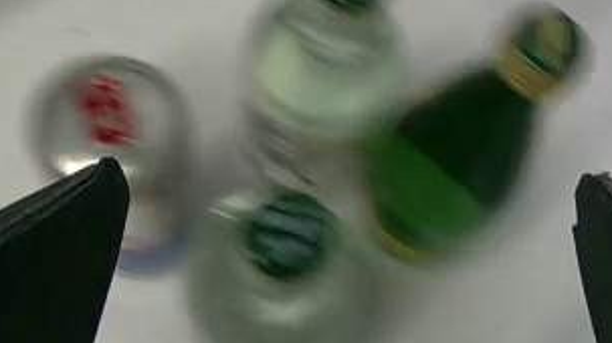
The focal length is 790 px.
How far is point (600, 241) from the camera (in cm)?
13.3
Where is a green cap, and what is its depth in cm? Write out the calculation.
Pixel: (289, 235)
Opposite edges: (258, 267), (320, 205)
Size in the image = √((320 − 258)² + (267 − 205)²) = 88 px
Real size ≈ 2.5 cm
Depth = focal length × real size ÷ size in the image = 790 × 2.5 ÷ 88 = 22.4 cm
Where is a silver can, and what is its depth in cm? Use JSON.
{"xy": [114, 107], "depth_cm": 26.9}
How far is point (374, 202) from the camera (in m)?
0.37
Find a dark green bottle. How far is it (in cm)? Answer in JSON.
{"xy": [447, 164], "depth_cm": 30.9}
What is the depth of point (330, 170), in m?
0.35
